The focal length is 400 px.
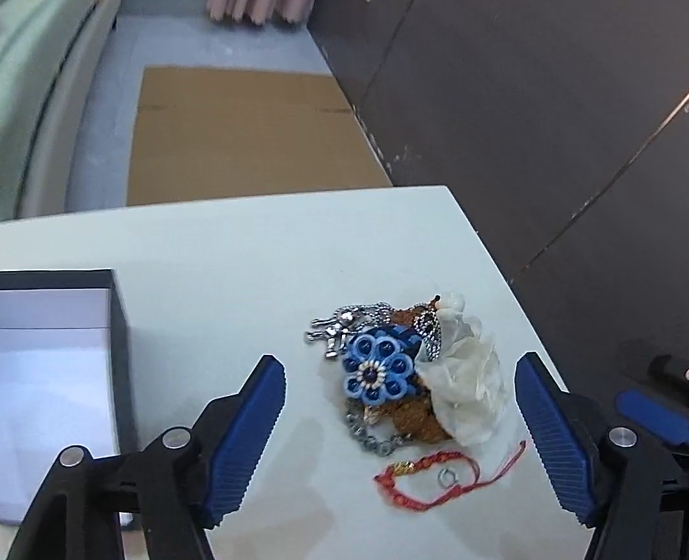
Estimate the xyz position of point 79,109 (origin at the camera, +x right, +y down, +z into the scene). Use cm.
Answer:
(-60.9, -36.0, 67.1)

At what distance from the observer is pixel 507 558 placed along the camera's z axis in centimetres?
19.0

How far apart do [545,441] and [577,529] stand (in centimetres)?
22.9

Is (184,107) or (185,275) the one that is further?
(184,107)

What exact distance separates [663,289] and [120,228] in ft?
2.20

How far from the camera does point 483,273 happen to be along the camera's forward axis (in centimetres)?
31.7

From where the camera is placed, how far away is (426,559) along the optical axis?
0.18 m

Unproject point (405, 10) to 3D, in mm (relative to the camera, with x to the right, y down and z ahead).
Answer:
(144, -739, 893)

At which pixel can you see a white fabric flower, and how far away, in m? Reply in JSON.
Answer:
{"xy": [472, 383], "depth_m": 0.200}

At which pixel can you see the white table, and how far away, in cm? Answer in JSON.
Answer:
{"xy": [270, 258], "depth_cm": 26.5}

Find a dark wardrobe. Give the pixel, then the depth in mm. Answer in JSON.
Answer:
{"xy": [622, 40], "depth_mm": 426}

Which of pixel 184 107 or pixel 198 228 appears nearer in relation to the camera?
pixel 198 228

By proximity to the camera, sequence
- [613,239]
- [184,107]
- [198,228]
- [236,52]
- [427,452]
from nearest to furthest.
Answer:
[427,452], [198,228], [613,239], [184,107], [236,52]

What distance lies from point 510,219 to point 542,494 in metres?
0.60

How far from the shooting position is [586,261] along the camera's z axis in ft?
1.89

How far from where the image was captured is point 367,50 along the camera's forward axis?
3.537 ft

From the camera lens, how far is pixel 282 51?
129.5cm

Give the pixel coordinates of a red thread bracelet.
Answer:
(443,479)

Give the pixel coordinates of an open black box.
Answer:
[36,399]

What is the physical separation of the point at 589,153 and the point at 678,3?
0.32 meters

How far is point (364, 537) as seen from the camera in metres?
0.18

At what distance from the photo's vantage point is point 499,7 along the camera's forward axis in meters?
0.63
